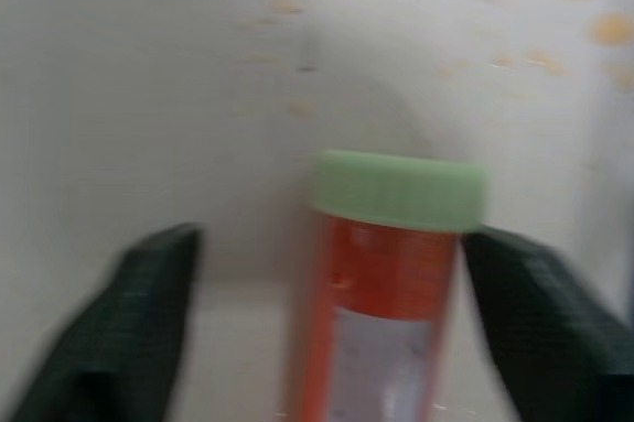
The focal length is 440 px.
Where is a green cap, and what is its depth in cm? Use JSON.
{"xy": [394, 191], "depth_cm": 8.6}
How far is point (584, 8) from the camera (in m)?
0.110
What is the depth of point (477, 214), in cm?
9.7
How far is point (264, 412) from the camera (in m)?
0.110
